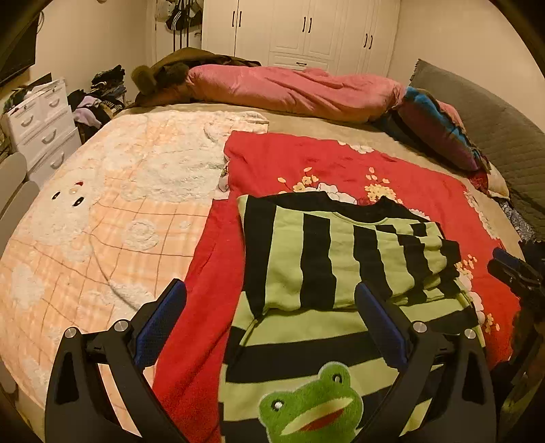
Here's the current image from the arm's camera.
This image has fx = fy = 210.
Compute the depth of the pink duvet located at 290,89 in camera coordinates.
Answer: About 69.1 centimetres
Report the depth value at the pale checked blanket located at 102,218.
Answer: About 29.7 centimetres
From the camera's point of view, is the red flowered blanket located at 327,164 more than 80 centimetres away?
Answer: No
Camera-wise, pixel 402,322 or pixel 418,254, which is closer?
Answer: Pixel 402,322
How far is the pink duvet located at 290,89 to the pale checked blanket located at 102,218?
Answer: About 75.7 centimetres
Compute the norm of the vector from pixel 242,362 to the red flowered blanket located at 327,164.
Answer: About 42.5 centimetres
